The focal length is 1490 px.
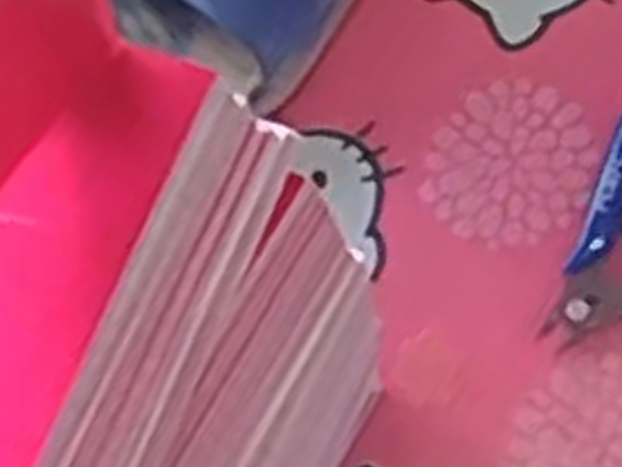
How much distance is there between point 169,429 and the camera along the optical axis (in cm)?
37.1

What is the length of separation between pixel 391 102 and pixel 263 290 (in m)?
0.20

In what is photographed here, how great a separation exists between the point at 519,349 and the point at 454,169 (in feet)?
0.25

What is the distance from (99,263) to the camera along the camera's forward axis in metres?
0.33

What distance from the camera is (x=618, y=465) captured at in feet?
1.67

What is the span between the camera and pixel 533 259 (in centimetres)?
53.7

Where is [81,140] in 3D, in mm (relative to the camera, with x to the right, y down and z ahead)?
(-48, -20, 328)

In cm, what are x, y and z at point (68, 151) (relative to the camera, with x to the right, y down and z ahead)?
(-5.1, -1.7, 32.8)

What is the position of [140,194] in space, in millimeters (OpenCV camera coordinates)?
(-36, -8, 327)

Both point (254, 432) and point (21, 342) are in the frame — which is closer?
point (21, 342)

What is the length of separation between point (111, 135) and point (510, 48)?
0.899 feet

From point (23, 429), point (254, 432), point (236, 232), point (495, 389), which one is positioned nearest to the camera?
point (23, 429)

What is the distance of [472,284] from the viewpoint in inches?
21.24

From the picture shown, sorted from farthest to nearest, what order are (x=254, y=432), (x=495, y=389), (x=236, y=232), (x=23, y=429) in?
1. (x=495, y=389)
2. (x=254, y=432)
3. (x=236, y=232)
4. (x=23, y=429)

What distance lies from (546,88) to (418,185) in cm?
6.2

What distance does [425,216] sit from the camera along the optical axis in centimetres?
55.3

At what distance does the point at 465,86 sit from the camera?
0.57m

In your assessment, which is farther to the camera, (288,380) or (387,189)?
(387,189)

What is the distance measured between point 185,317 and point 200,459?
0.05 meters

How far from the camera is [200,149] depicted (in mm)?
332

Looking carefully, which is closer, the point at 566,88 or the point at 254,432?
the point at 254,432

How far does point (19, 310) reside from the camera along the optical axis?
0.33 m
